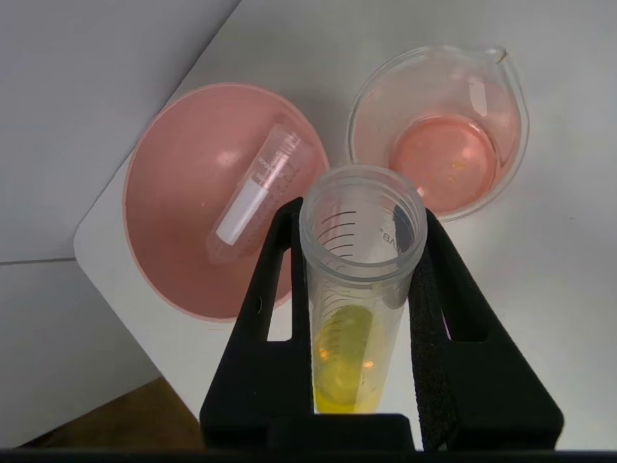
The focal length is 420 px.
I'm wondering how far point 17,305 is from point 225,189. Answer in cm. 25.9cm
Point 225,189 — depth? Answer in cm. 33.0cm
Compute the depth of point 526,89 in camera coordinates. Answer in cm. 26.9cm
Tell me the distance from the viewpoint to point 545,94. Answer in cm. 26.5cm
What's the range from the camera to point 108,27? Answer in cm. 27.8cm
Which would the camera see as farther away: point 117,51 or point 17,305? point 17,305
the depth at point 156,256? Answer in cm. 29.1cm
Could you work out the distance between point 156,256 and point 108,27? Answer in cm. 15.8cm
